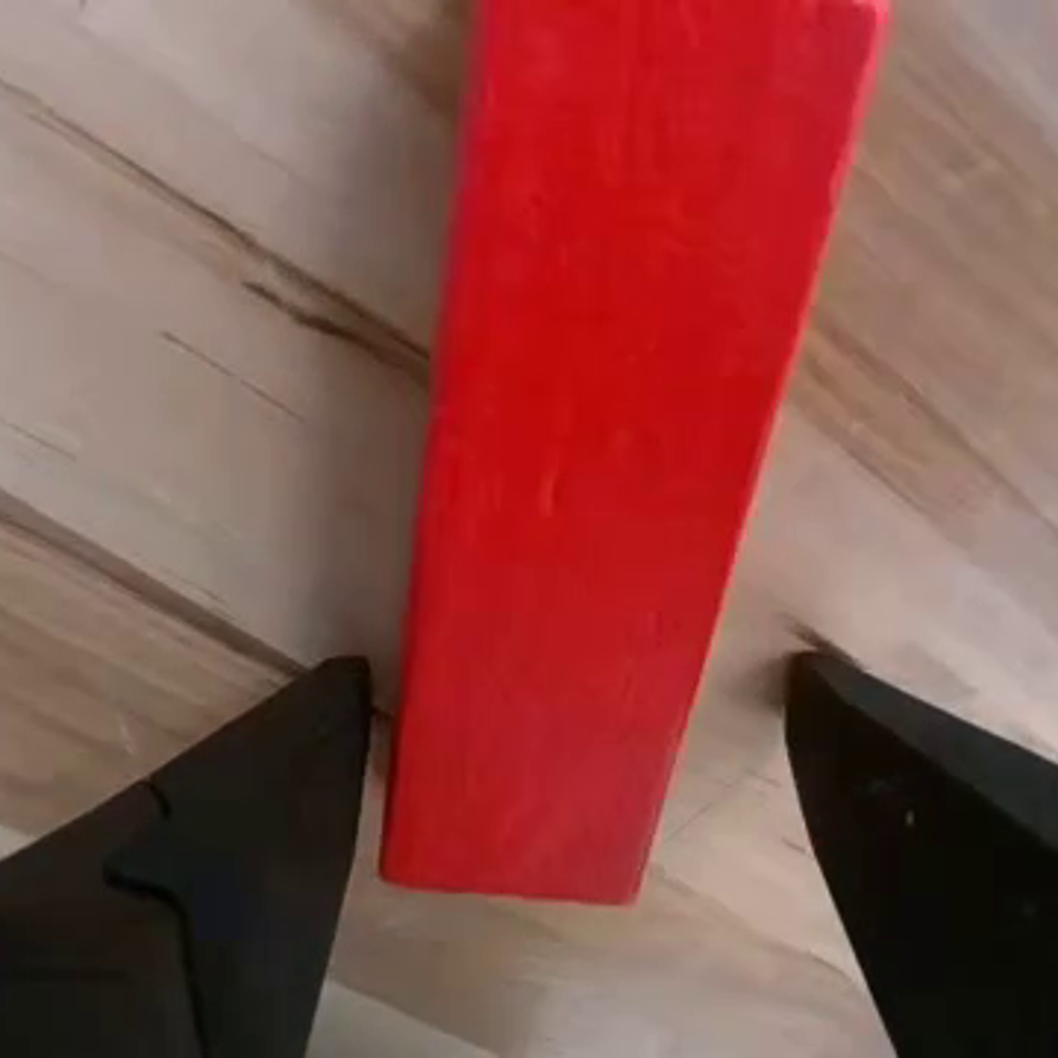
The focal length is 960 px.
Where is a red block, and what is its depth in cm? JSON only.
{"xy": [630, 442], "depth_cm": 7.9}
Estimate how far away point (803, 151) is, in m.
0.069
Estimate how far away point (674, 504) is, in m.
0.081
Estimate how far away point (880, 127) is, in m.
0.083
